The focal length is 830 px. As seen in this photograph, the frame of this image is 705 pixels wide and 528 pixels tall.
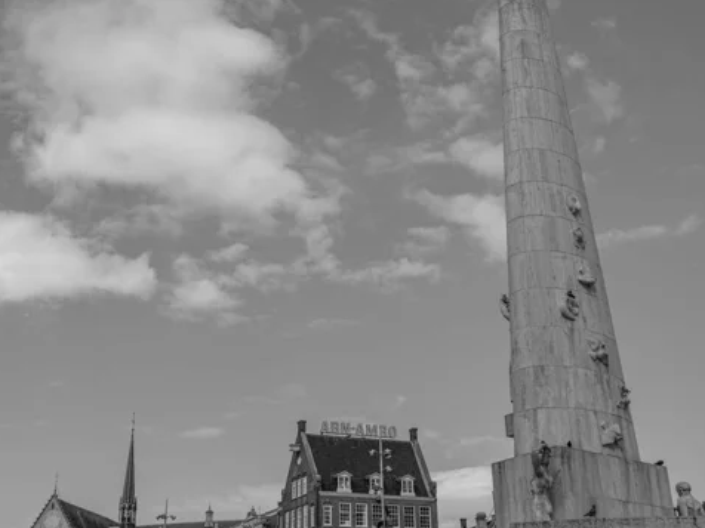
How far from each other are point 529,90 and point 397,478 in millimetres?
50132

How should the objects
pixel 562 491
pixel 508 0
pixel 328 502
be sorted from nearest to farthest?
pixel 562 491 < pixel 508 0 < pixel 328 502

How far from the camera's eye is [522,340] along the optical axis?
16.5 meters

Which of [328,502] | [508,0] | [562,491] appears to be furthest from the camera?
[328,502]

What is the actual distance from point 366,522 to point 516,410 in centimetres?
4900

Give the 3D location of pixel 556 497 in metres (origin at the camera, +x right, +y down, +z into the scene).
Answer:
(3.52, 4.05, 14.42)

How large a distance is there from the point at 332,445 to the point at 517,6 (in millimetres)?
51145

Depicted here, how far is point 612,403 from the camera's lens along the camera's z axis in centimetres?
1616

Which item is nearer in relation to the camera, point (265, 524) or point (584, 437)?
point (584, 437)

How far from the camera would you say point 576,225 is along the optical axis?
17687 millimetres

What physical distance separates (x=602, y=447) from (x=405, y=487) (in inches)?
1993

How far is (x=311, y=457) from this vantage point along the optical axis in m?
64.2

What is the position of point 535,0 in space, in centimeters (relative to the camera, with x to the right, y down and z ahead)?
(445, -641, 2009)

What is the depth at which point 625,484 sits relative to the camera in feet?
49.8

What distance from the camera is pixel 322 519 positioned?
6100 centimetres

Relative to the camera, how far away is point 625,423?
16.2 m

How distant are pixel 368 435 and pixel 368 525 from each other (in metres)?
7.26

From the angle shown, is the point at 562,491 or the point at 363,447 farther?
the point at 363,447

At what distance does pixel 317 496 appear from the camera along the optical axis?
6173 centimetres

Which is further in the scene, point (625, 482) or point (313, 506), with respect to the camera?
point (313, 506)

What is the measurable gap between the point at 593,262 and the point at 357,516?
1917 inches

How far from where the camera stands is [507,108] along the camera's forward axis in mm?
18952

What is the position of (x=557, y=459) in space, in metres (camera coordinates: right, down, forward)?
(3.63, 3.46, 14.75)
